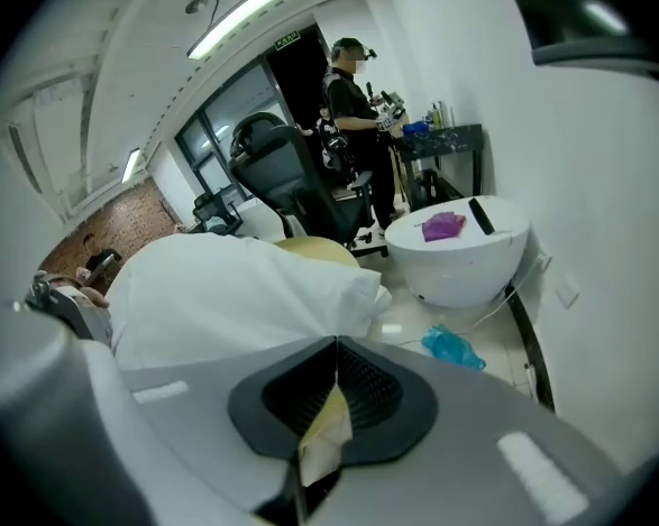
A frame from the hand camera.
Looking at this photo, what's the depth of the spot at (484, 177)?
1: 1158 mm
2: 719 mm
2: 719 mm
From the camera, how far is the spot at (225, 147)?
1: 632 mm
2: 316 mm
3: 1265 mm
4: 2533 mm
4: 2533 mm
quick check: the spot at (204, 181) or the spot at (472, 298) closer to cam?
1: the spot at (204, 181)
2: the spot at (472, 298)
2: the spot at (472, 298)
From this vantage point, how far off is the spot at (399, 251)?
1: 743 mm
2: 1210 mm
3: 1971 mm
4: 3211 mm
1: 743 mm
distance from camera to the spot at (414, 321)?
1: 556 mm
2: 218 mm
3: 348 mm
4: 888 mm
4: 888 mm
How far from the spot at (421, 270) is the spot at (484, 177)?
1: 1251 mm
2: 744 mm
2: 744 mm
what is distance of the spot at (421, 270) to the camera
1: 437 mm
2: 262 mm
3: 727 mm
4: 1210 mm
3: 727 mm
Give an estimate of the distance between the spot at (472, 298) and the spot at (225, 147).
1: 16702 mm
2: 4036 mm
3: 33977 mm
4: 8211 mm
2: 4036 mm
